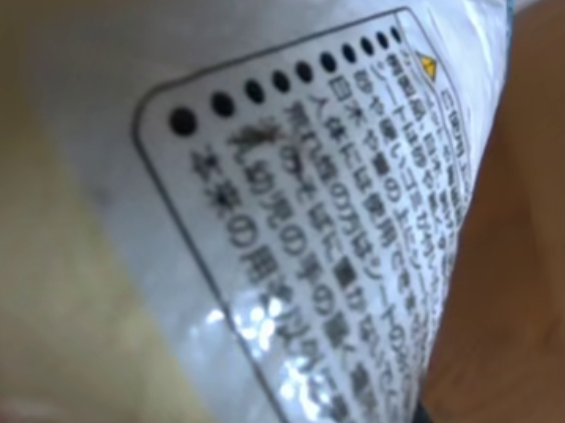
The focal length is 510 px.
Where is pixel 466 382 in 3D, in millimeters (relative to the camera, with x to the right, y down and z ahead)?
(245, 227, 666)

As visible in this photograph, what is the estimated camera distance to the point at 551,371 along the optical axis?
0.81 meters

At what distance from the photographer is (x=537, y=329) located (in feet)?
2.69

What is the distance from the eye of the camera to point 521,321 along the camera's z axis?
793 millimetres

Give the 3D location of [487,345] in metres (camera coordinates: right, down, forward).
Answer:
(0.295, 0.192, 0.717)

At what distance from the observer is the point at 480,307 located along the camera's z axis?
0.73 m

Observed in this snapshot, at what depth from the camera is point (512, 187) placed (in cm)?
89.0

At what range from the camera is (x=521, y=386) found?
746 millimetres

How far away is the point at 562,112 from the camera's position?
81.9cm

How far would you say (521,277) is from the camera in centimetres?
82.7

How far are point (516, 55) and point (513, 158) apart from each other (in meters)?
0.18

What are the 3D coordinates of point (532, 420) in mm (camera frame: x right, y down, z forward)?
(377, 315, 745)

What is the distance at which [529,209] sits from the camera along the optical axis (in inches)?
34.94
